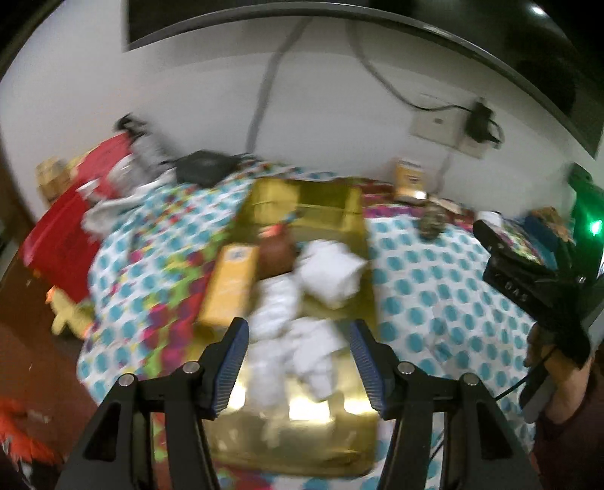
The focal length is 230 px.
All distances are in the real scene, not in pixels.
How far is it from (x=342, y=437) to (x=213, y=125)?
53.5 centimetres

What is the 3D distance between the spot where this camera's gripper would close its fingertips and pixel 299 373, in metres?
0.07

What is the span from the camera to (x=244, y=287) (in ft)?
0.64

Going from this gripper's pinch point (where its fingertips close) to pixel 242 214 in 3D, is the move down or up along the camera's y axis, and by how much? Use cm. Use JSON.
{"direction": "up", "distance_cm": 9.1}

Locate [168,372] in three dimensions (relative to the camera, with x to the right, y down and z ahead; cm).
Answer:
(-13.2, 11.5, 18.8)

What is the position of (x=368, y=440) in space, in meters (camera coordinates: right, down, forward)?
(0.055, 0.142, 0.134)

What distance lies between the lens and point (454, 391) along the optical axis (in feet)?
0.20

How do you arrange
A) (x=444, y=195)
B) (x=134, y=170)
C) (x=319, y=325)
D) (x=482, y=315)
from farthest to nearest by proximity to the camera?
(x=444, y=195), (x=134, y=170), (x=482, y=315), (x=319, y=325)

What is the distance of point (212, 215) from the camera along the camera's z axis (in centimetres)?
33.5

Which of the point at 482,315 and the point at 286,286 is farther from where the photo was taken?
the point at 482,315

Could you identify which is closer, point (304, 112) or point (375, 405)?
point (375, 405)

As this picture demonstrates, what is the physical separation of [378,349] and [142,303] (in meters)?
0.27

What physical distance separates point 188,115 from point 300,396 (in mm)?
519

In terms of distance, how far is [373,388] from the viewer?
0.243 feet

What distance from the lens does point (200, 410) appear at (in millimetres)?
61

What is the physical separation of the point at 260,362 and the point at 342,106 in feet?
1.31

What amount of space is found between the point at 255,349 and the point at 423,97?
1.460ft

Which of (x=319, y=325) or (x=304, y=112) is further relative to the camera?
(x=304, y=112)

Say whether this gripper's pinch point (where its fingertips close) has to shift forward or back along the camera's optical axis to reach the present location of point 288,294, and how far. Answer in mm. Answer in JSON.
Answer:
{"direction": "forward", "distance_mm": 82}

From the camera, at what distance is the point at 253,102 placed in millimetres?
349

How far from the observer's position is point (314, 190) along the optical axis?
1.071 ft

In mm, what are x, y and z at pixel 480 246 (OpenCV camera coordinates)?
(334, -24, 327)

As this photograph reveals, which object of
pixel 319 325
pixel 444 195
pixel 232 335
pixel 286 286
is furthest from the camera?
pixel 444 195

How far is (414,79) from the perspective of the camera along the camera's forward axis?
261mm

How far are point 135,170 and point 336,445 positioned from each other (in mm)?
521

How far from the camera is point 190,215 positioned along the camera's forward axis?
1.097ft

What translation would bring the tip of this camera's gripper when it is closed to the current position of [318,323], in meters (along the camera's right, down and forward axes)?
(0.017, 0.020, 0.063)
